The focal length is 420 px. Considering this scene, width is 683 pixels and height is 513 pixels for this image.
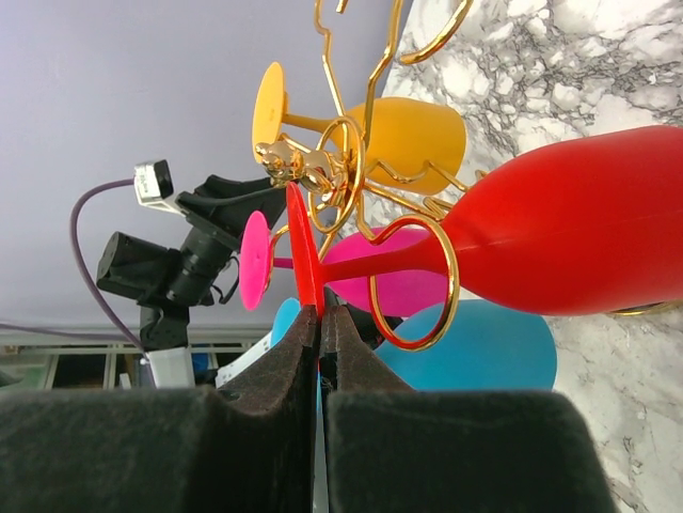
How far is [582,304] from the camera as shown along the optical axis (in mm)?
178

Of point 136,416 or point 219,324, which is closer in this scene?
point 136,416

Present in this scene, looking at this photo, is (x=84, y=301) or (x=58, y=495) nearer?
(x=58, y=495)

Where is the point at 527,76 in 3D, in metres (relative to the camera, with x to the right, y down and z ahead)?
(0.213, -0.210, 0.481)

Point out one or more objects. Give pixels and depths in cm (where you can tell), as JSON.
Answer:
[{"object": "red bowl", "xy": [567, 235], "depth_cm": 16.2}, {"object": "gold ring", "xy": [414, 283]}]

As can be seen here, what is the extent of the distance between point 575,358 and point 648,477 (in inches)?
4.21

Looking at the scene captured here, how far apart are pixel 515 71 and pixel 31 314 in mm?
911

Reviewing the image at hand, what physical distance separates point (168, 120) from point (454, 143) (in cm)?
53.0

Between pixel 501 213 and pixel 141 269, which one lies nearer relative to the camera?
pixel 501 213

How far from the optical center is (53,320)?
810 mm

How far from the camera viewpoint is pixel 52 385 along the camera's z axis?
2.374 meters

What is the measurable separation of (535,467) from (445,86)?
0.651m

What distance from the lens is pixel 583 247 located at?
163 mm

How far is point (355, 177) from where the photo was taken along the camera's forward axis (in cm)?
22.5

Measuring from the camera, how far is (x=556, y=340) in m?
0.424

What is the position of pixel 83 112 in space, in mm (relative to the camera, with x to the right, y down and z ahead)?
(-406, -227, 649)

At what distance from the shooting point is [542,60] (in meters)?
0.463

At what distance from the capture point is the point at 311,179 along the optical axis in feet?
0.740
